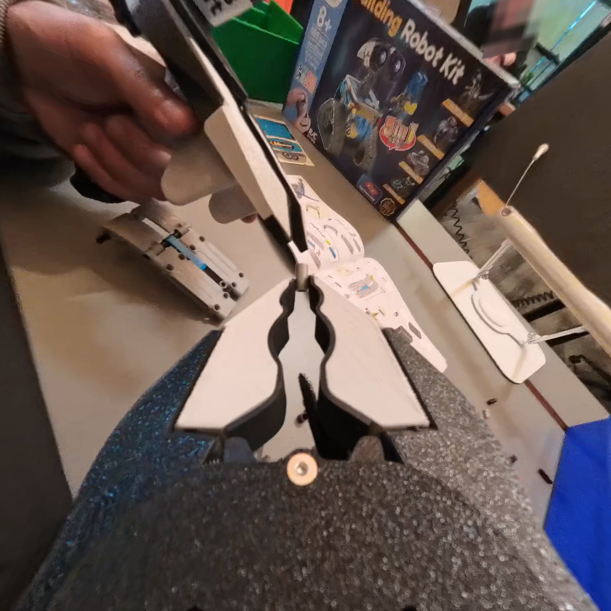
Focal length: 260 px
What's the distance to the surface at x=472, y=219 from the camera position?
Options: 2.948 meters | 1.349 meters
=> 2.948 meters
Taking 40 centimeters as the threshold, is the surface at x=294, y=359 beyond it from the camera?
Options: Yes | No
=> No
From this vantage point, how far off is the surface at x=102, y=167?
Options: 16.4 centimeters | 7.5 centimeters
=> 16.4 centimeters
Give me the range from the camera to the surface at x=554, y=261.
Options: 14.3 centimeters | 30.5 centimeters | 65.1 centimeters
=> 30.5 centimeters
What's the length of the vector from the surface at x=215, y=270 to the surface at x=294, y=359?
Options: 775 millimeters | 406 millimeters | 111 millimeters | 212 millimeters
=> 111 millimeters
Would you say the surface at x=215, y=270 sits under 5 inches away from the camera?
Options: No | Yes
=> No
